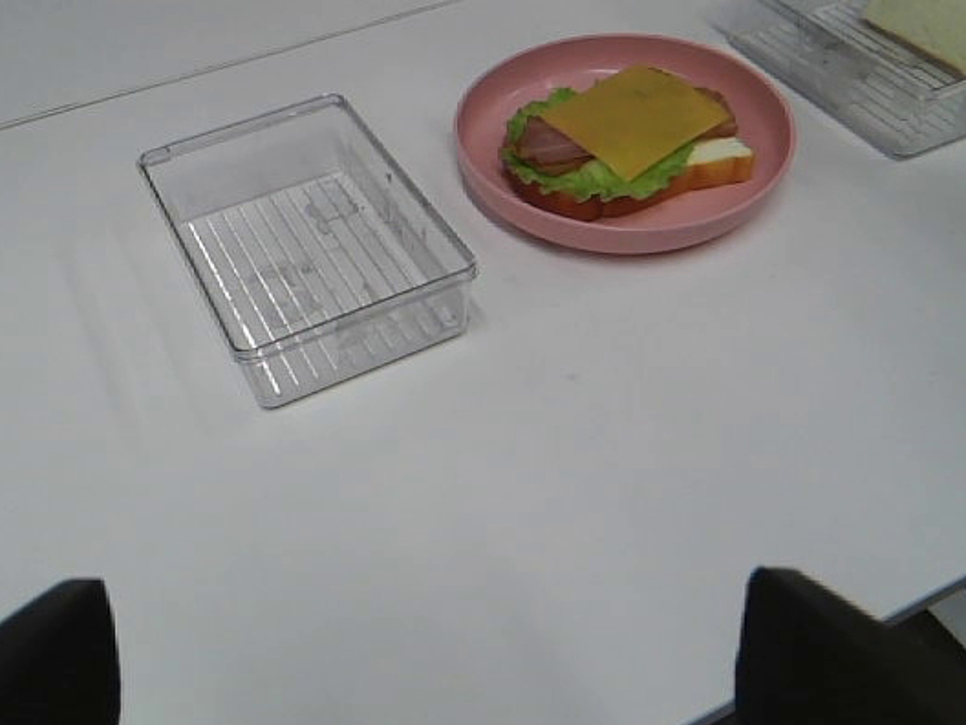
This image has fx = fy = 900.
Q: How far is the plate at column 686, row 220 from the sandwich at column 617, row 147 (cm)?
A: Just about 6.0 cm.
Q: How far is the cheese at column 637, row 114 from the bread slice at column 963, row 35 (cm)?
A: Just about 24.5 cm.
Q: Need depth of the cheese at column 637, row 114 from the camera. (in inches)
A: Somewhere near 22.0 in.
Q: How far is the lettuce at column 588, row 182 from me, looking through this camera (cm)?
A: Around 53.3 cm.
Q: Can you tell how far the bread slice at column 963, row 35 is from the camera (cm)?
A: That's 61.0 cm.
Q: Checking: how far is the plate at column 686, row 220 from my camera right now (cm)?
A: Its depth is about 53.9 cm.
